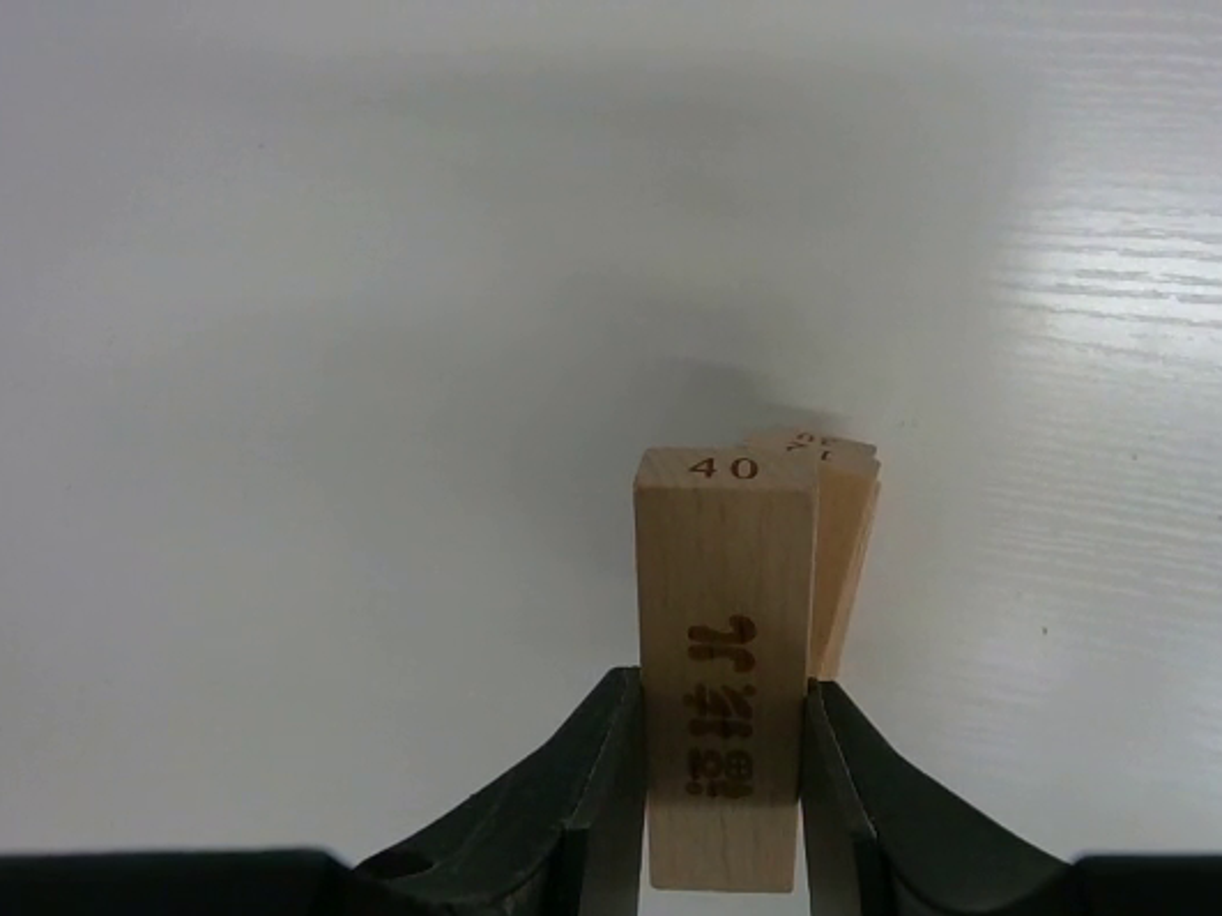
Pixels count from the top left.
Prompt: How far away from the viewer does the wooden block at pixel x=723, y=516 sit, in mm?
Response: 121 mm.

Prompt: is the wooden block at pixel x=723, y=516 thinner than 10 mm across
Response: No.

